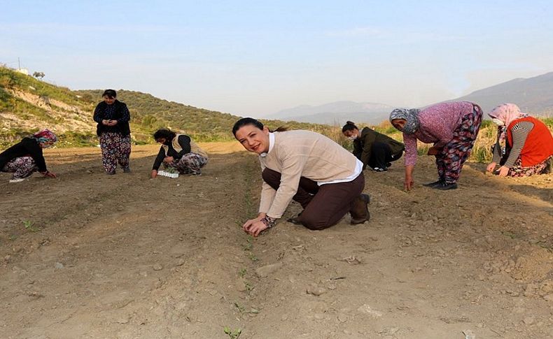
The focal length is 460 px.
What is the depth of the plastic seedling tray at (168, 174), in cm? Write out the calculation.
Edge pixels: (157, 172), (178, 176)
Physical size ≈ 33.0 cm
Size in the image = √((178 − 157)² + (176 − 172)²) = 21 px
Distance from the camera = focal length × physical size / size in the image = 460 × 33.0 / 21 = 722.9 cm
